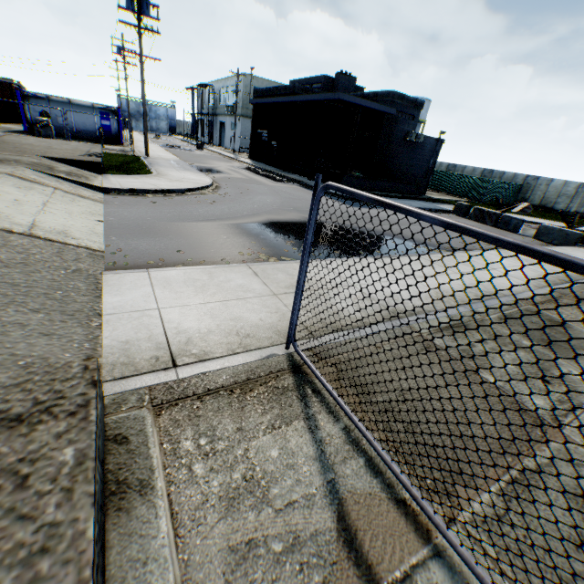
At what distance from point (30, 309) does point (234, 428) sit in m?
2.99

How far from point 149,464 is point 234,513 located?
794 millimetres

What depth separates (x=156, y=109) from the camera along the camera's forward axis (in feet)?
214

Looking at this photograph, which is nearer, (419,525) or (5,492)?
(5,492)

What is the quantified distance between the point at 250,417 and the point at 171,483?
0.86 m

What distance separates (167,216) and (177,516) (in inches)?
348

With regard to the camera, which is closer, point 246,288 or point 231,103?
point 246,288

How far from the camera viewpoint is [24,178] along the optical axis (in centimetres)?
840

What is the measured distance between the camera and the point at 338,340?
4.29m

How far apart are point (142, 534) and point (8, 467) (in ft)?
3.02

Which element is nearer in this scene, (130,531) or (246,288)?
(130,531)

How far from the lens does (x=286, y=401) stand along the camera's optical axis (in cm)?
314

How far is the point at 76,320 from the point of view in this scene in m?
3.69

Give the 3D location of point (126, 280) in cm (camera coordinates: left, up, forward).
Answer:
(278, 19, 490)

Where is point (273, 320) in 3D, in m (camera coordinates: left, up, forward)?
(0.29, -0.44, 4.50)

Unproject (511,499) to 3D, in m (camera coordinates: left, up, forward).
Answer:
(-1.92, -1.81, 2.55)

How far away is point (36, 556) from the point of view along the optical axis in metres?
1.41

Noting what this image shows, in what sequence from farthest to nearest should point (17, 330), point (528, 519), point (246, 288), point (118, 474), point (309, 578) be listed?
point (246, 288) → point (17, 330) → point (528, 519) → point (118, 474) → point (309, 578)

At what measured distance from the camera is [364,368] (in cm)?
383

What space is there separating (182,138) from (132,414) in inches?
2792

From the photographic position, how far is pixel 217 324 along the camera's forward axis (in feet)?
13.8

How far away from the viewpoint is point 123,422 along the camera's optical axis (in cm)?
264

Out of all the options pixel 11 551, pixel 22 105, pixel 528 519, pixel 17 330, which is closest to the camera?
pixel 11 551
